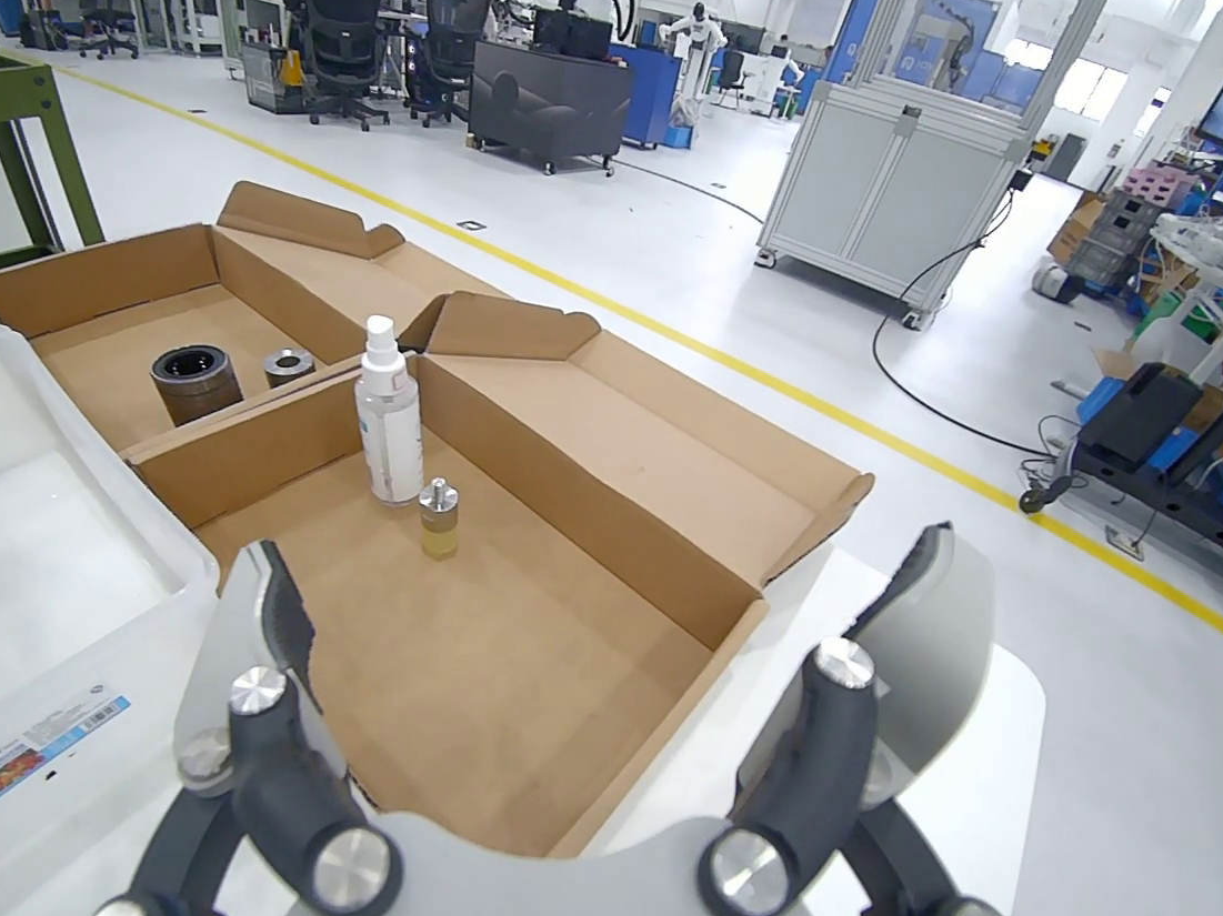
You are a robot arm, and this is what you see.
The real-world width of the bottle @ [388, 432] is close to 4.2 centimeters.
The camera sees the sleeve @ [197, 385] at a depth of 36.9 centimeters.
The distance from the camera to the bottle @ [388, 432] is 35.9 centimeters.
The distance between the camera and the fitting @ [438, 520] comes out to 35.6 centimeters.
